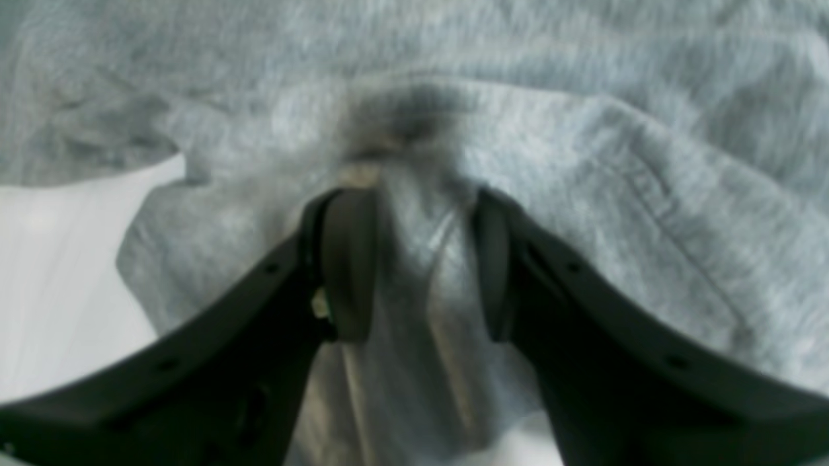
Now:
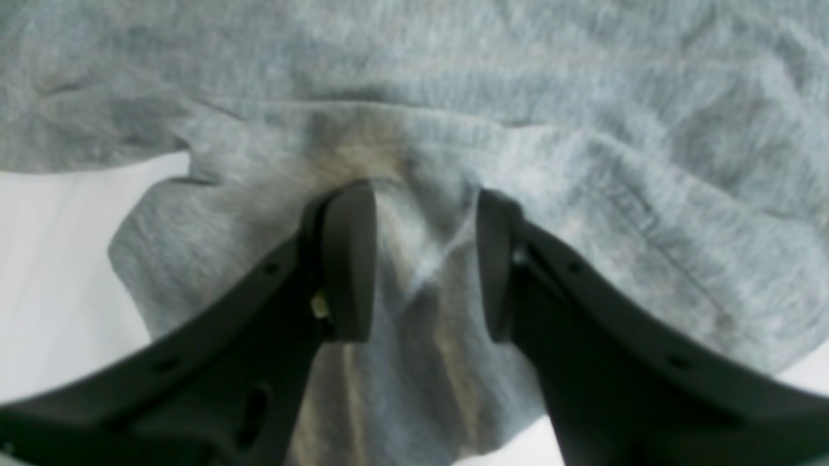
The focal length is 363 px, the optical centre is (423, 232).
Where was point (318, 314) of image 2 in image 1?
on the gripper
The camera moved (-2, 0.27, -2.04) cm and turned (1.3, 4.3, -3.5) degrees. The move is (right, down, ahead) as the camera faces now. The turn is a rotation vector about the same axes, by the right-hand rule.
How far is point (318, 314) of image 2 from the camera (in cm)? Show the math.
In image 1: it moves with the camera, so can't triangulate
Depth: about 9.4 cm
